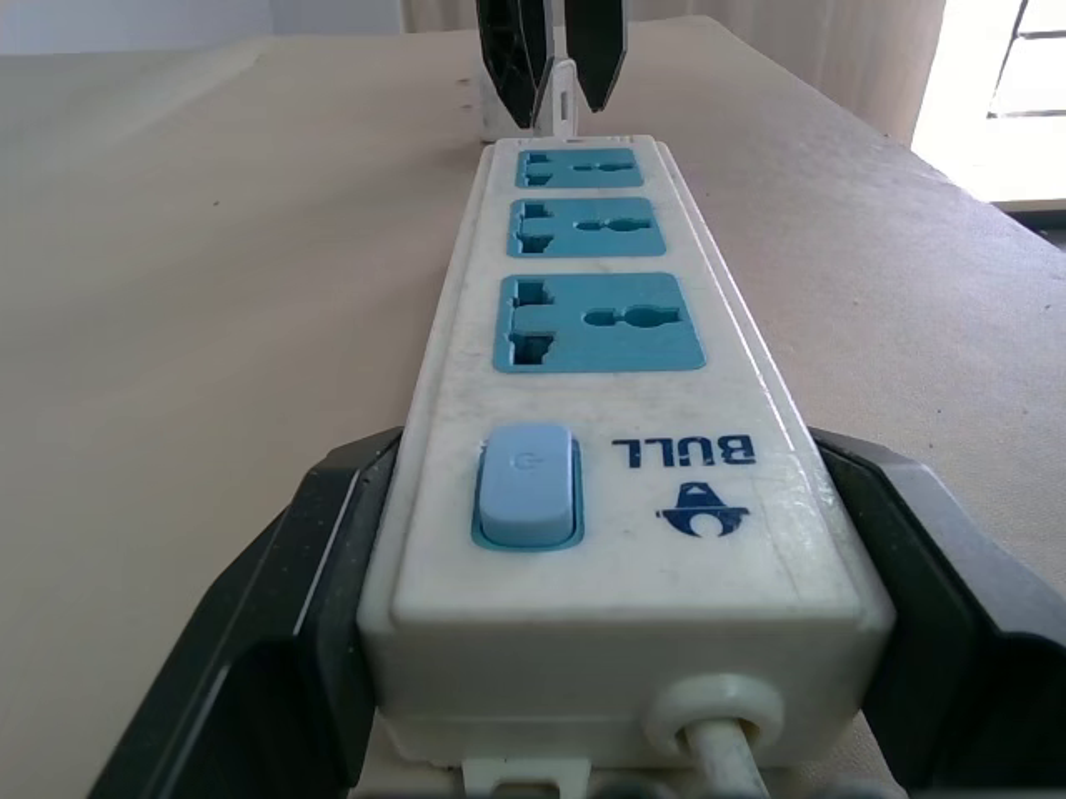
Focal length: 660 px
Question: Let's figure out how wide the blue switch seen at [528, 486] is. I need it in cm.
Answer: 1.1 cm

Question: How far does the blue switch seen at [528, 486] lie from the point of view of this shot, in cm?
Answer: 7.4 cm

